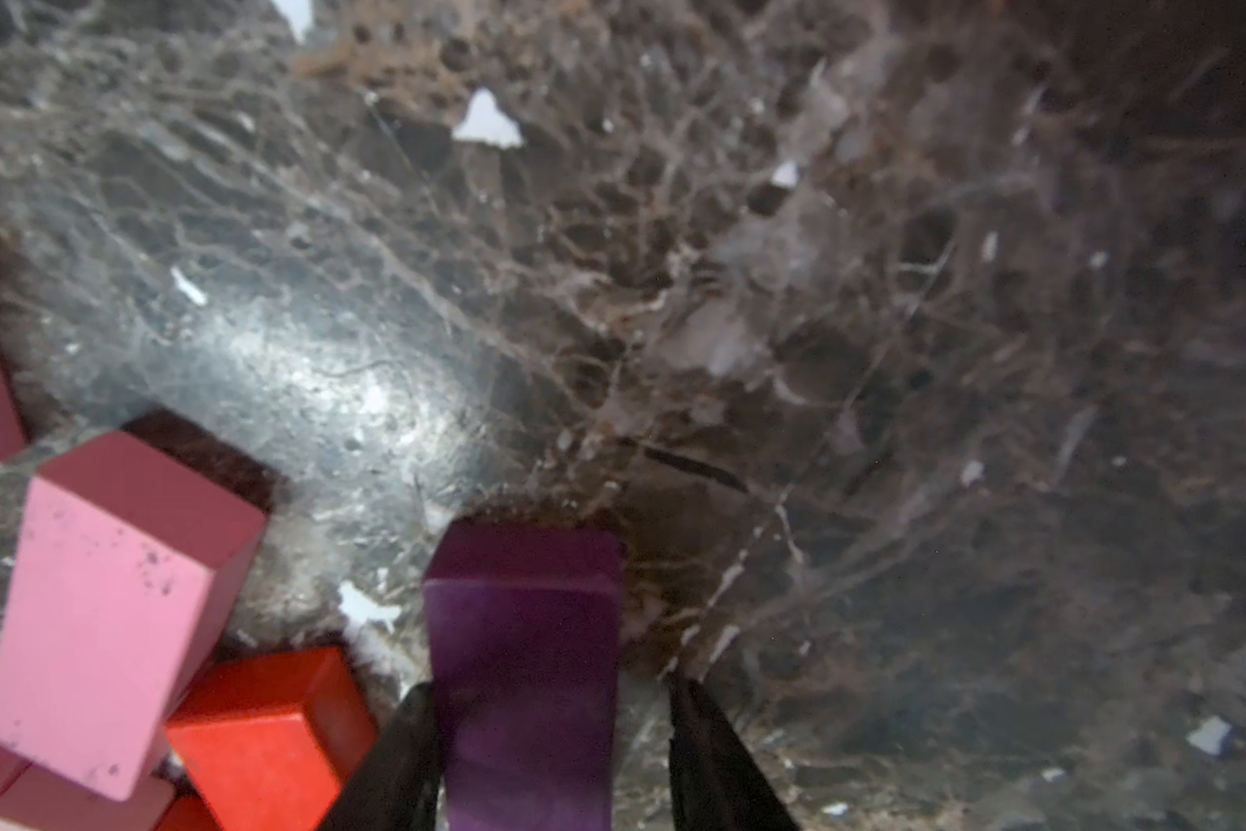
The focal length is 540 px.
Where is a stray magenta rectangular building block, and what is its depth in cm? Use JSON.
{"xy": [523, 591], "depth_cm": 7.6}
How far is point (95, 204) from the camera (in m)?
0.078
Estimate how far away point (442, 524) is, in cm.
9.2
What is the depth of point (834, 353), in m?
0.076
